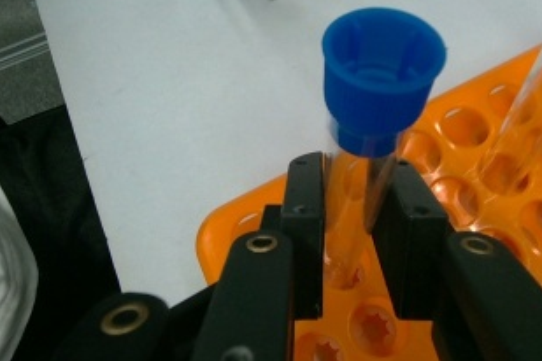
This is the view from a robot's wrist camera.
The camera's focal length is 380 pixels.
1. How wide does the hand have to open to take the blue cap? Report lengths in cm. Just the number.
1.4
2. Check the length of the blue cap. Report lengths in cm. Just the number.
2.2
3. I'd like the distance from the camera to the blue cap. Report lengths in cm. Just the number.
5.7
